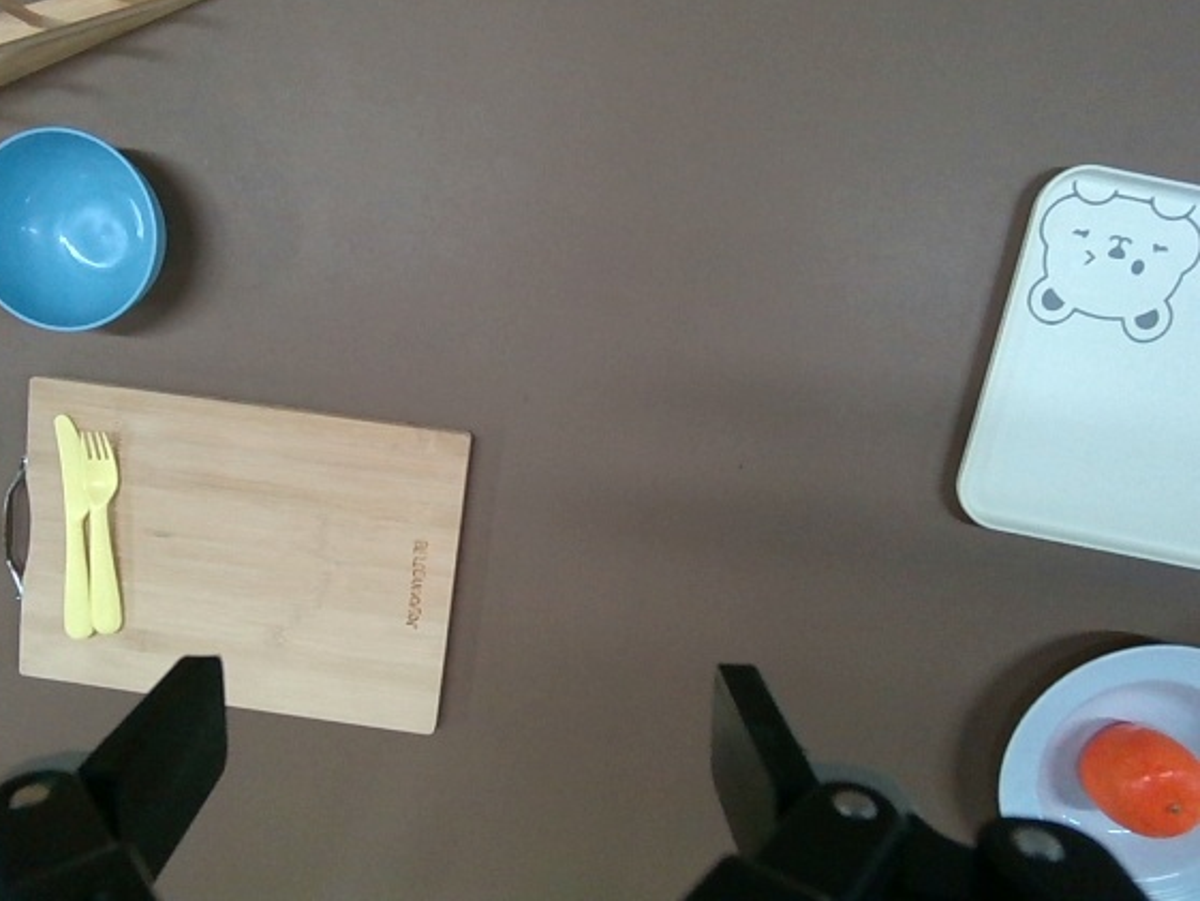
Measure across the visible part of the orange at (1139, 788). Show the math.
Physical size ≈ 7.6 cm
Edge pixels: (1139, 724), (1139, 833)
Size in pixels = 833 - 724 = 109 px
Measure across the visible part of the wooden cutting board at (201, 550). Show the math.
Physical size ≈ 32.4 cm
Edge pixels: (31, 529), (451, 583)
Size in pixels = sqrt((451 - 31)^2 + (583 - 529)^2) = 423 px
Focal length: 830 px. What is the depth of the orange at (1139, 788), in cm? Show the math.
Distance from the camera = focal length * physical size / size in pixels = 830 * 7.6 / 109 = 57.9 cm
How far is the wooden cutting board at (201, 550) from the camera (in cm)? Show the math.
Distance from the camera = focal length * physical size / size in pixels = 830 * 32.4 / 423 = 63.6 cm
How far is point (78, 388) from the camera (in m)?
0.611
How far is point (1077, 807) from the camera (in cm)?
64.2
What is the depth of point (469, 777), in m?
0.658
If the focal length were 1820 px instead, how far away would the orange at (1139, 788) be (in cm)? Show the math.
Distance from the camera = focal length * physical size / size in pixels = 1820 * 7.6 / 109 = 126.9 cm
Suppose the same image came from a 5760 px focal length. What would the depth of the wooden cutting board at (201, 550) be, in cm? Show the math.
Distance from the camera = focal length * physical size / size in pixels = 5760 * 32.4 / 423 = 441.2 cm
